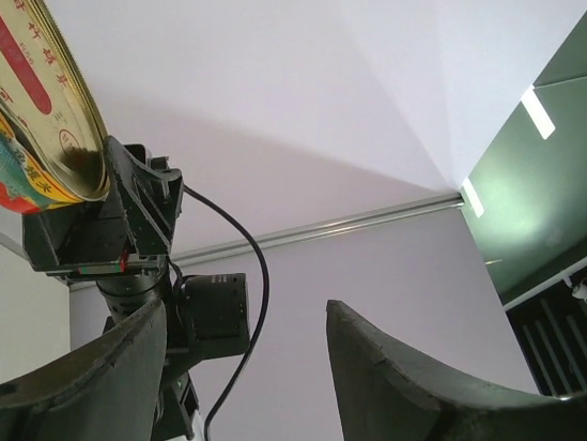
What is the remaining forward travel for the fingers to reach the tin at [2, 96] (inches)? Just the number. 3.1
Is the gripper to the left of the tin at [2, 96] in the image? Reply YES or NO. NO
